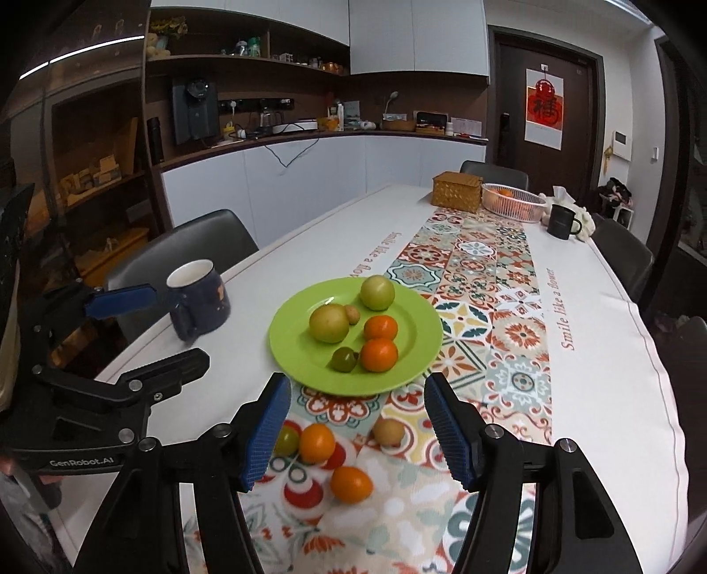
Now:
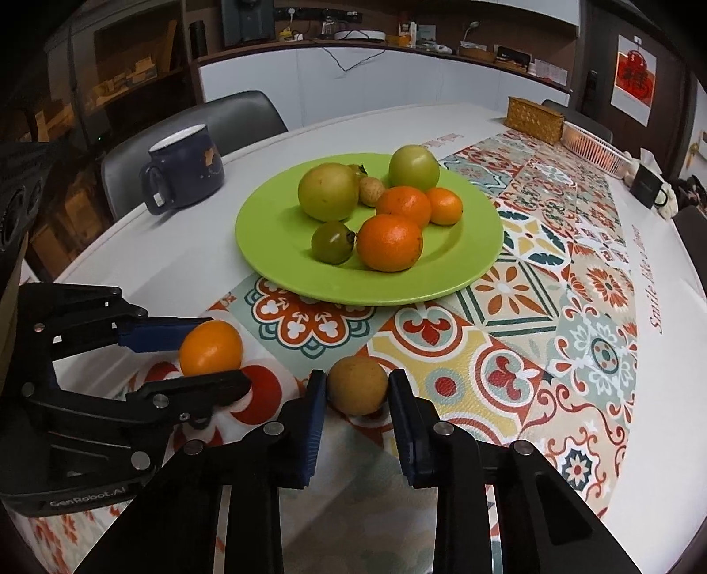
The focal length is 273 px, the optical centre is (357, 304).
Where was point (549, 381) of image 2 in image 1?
[485, 406]
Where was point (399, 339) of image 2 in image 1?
[397, 406]
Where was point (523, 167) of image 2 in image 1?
[452, 253]
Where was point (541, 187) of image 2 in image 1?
[467, 269]
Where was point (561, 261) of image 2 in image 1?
[485, 330]
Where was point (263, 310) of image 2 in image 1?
[313, 407]
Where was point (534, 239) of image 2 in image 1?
[464, 320]
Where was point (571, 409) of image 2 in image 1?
[503, 417]
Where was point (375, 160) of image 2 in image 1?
[347, 284]
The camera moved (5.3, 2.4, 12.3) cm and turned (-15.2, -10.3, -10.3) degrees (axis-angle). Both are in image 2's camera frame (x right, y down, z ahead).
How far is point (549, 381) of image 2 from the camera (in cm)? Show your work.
Match in image 1: (485, 406)
Lens distortion: too large to triangulate
Estimated depth: about 13.1 cm
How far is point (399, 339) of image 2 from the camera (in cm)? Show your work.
Match in image 1: (397, 406)
Lens distortion: too large to triangulate
Estimated depth: about 15.3 cm
